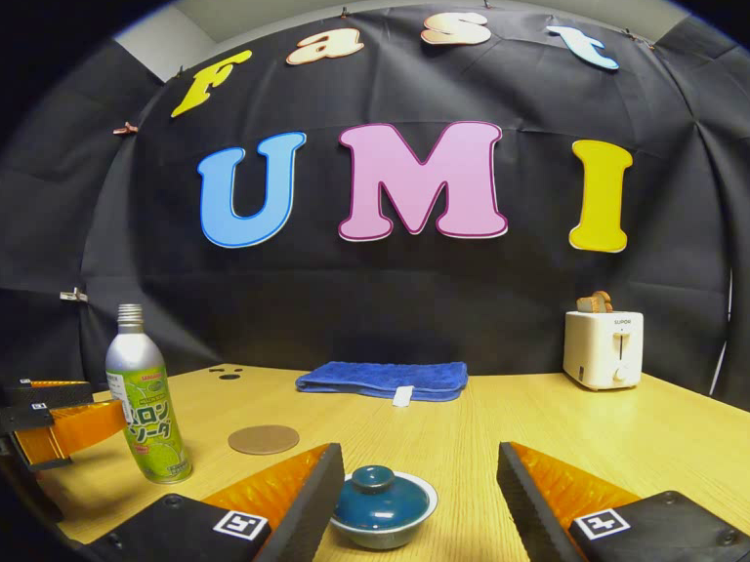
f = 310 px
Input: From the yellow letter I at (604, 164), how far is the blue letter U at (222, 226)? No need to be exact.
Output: 92 centimeters.
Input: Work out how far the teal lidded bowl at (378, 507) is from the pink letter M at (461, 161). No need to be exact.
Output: 70 centimeters.
